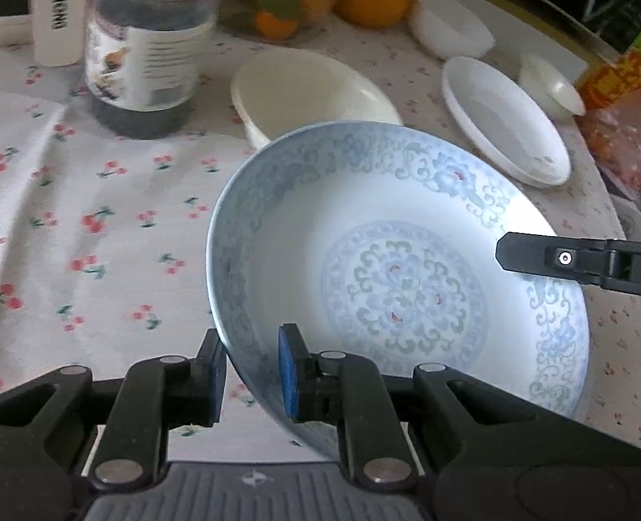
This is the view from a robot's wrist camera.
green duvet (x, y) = can't see any green duvet
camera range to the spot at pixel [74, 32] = 21.7 centimetres
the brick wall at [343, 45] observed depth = brick wall not found
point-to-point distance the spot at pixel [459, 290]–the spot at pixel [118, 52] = 21.4 centimetres
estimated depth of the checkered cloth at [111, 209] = not in the image
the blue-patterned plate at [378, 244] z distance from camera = 21.5 centimetres
